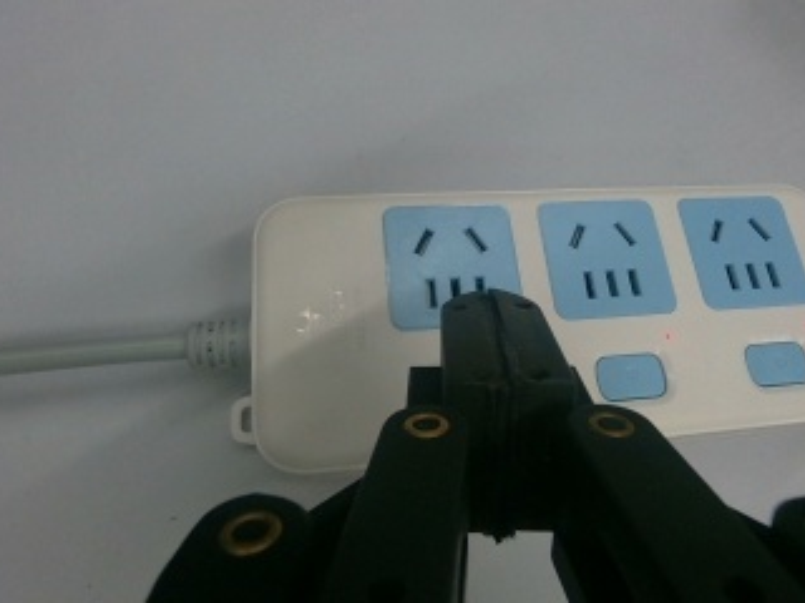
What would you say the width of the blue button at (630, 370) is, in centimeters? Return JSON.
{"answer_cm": 1.1}
